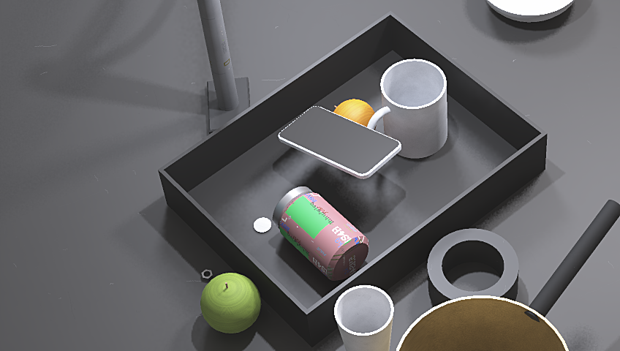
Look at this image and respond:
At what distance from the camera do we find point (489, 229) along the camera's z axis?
197.6 centimetres

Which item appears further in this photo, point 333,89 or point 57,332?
point 333,89

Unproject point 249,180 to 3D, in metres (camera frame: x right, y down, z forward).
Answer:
(-0.080, 0.006, 2.053)

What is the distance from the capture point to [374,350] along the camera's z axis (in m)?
1.811

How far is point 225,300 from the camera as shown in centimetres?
186.4

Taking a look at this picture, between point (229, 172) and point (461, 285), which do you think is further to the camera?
point (229, 172)

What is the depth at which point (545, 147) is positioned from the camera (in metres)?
1.987

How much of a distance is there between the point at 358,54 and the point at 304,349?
45.1 centimetres

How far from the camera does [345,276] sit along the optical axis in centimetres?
193.2

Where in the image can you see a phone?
[340, 142]

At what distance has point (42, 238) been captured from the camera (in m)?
2.027

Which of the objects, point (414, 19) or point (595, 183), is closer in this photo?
point (595, 183)

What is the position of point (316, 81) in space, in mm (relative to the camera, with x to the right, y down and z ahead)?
(9, -127, 2095)

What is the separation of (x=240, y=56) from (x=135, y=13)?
0.184m

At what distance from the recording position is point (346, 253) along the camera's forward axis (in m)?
1.898

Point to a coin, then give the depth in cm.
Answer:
(262, 225), 200.3 cm

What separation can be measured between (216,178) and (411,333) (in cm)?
41.9

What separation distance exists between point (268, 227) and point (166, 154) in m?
0.196

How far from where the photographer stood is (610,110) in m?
2.078
